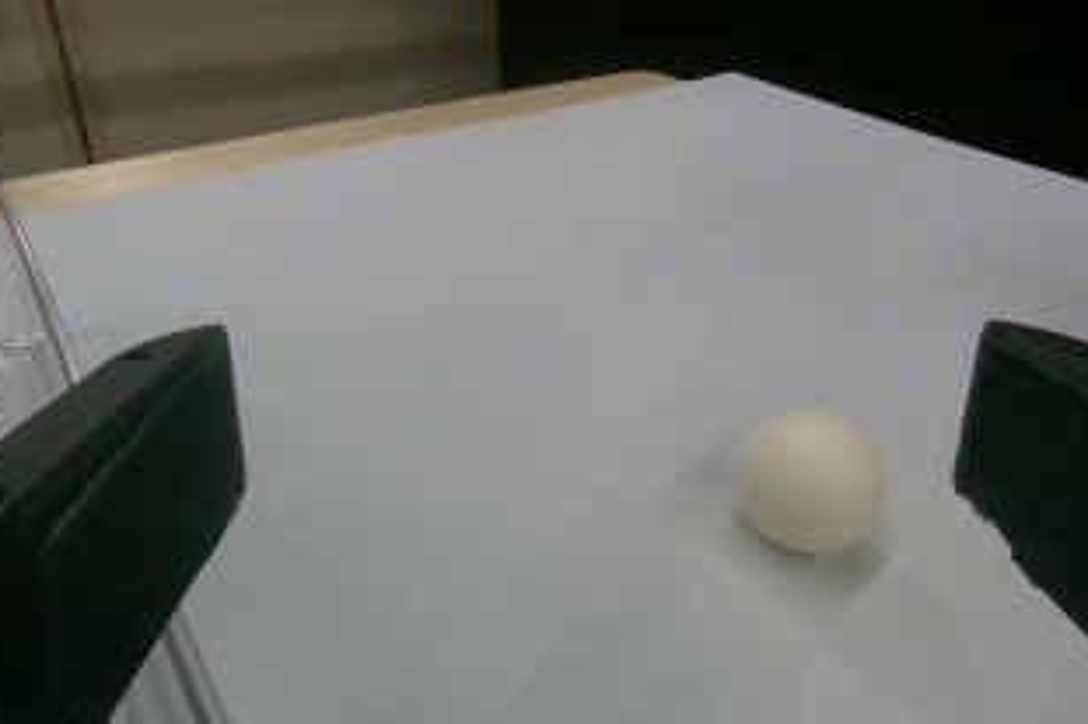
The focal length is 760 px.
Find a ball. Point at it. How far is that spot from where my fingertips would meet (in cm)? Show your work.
Where the fingertips would meet: at (586, 355), depth ≈ 11.4 cm
Ball: at (809, 480), depth ≈ 20.1 cm
Ahead = object depth - fingertip depth = 20.1 - 11.4 = 8.7 cm
Right of the fingertips ≈ 6.7 cm
Down from the fingertips ≈ 3.9 cm
Distance = sqrt(ahead^2 + right^2 + down^2) = sqrt(8.7^2 + 6.7^2 + 3.9^2) = 11.7 cm
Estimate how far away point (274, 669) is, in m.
0.181
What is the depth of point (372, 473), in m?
0.236
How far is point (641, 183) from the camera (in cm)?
44.3
